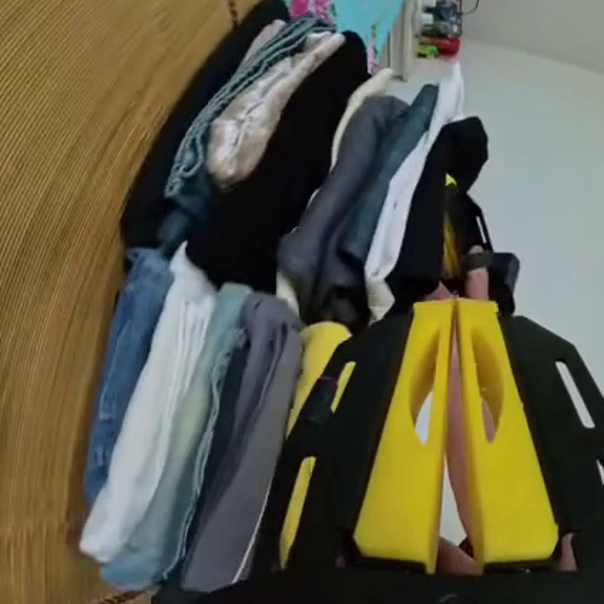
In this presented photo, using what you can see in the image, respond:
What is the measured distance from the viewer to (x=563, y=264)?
1415mm

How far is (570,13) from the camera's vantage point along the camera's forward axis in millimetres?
1398

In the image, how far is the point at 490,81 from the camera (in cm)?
175.4

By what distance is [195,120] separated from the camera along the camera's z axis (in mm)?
345

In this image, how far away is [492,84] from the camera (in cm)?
174.4

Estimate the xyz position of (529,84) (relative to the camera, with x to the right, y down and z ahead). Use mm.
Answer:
(1118, -1190, 1703)

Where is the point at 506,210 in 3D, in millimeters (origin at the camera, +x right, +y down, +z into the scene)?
(858, -409, 1539)

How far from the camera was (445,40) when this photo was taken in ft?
5.690

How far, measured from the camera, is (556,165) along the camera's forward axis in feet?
5.060

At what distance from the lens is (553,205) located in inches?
58.78

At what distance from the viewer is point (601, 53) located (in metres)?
1.514
